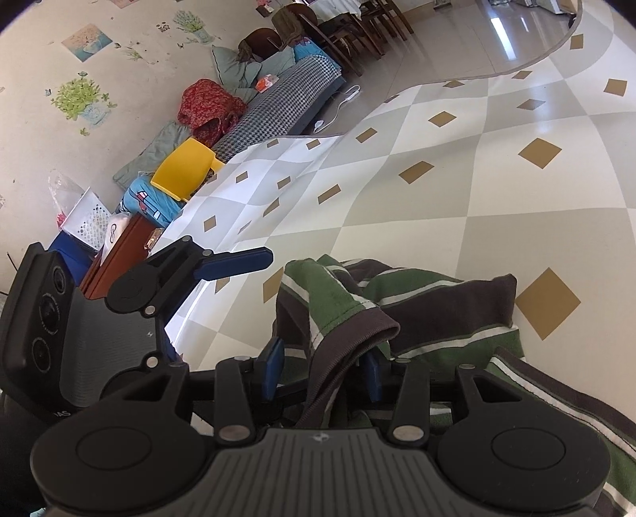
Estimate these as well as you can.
> What is the distance between the camera and the point at x=233, y=104?
approximately 1472mm
> Need depth of the point at x=228, y=321 from the camera.
approximately 457mm
> Which has more distance from the camera: the point at x=437, y=87 or the point at x=253, y=112?
the point at x=253, y=112
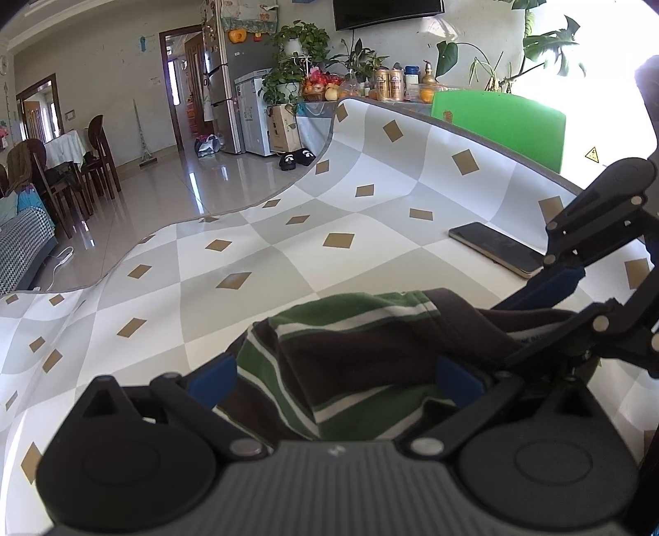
> What is the distance between the camera and the point at x=285, y=277?
approximately 418mm
> Need depth of the point at x=174, y=330 from the camera.
approximately 349mm
> Which has more distance from the camera: the point at x=355, y=137 or the point at x=289, y=112?
the point at x=289, y=112
